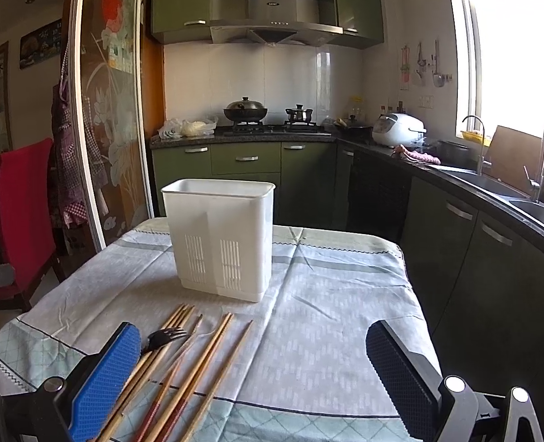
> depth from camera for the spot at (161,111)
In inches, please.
79 inches
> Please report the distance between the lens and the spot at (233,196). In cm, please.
32 centimetres
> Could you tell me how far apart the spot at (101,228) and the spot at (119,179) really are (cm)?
34 centimetres
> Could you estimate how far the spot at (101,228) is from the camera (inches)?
40 inches
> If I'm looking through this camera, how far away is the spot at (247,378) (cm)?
26 centimetres
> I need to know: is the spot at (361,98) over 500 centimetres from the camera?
no
